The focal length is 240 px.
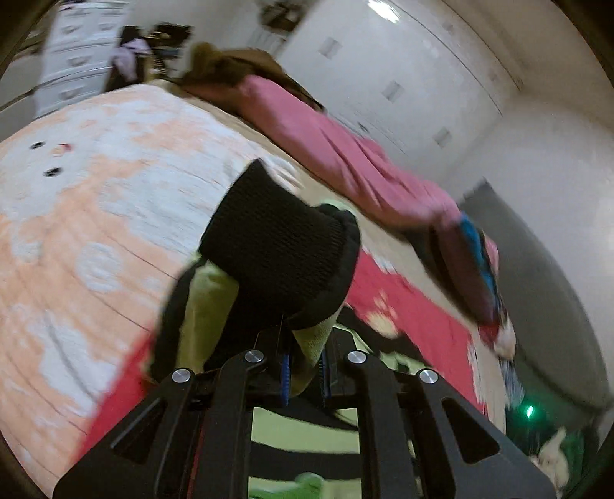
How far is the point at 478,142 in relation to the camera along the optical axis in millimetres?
2078

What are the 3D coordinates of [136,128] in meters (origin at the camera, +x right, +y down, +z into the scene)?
(-0.398, -0.294, 0.391)

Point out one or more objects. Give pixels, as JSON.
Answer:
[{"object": "peach-and-white fleece blanket", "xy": [87, 200]}]

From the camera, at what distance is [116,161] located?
309 millimetres

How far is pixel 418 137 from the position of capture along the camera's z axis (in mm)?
2227

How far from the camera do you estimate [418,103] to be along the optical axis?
1.956 meters

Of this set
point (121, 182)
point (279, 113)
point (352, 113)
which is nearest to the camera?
point (121, 182)

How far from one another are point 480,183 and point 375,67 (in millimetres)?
1559

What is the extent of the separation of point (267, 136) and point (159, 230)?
23.34 inches

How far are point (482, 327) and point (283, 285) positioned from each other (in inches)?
44.84

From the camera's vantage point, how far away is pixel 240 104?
73.5 centimetres

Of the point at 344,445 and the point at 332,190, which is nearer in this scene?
the point at 344,445

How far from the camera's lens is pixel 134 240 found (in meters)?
0.262

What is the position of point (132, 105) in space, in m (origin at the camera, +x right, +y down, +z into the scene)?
(-0.492, -0.422, 0.436)

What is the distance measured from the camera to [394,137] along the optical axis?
228.1cm

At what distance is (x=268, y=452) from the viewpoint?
0.182 metres

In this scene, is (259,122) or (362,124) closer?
(259,122)

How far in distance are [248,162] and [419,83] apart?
241.9 centimetres
